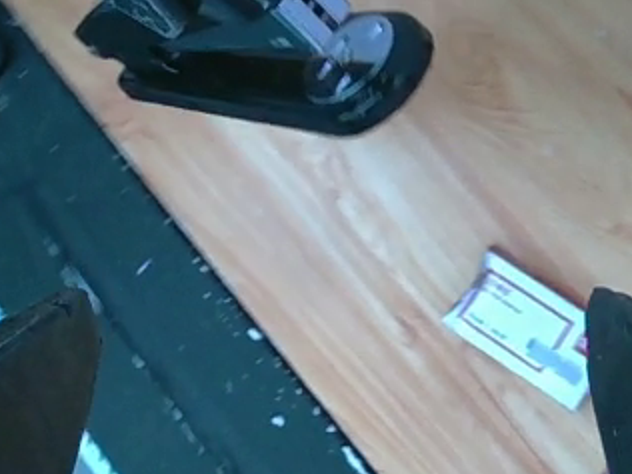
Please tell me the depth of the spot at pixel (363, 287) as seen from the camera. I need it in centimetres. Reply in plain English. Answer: The camera sees the spot at pixel (363, 287) at a depth of 41 centimetres.
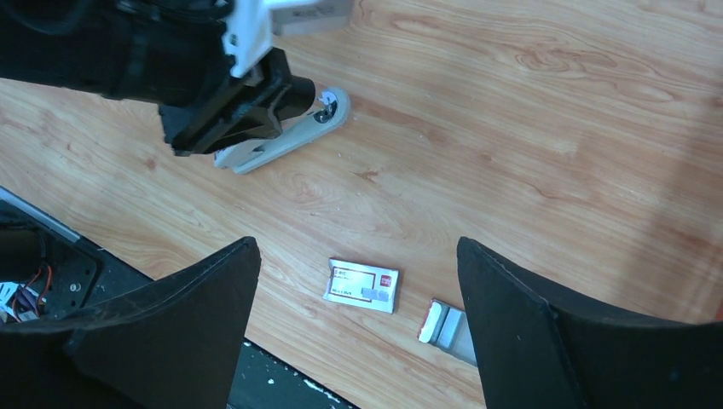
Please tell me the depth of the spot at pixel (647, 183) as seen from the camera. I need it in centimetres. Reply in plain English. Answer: The camera sees the spot at pixel (647, 183) at a depth of 30 centimetres.
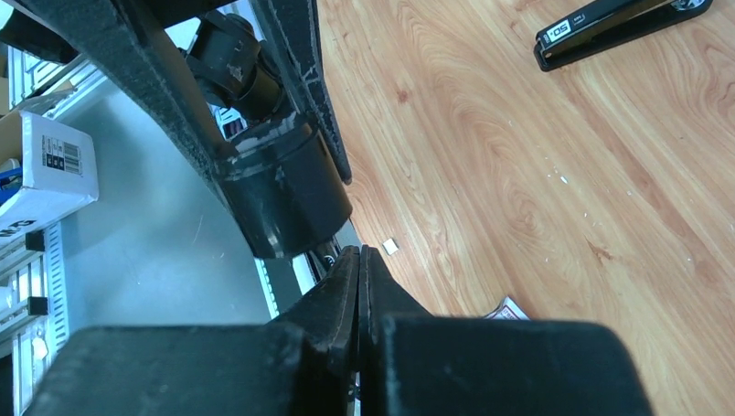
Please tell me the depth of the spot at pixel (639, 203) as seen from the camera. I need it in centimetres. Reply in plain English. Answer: The camera sees the spot at pixel (639, 203) at a depth of 35 centimetres.
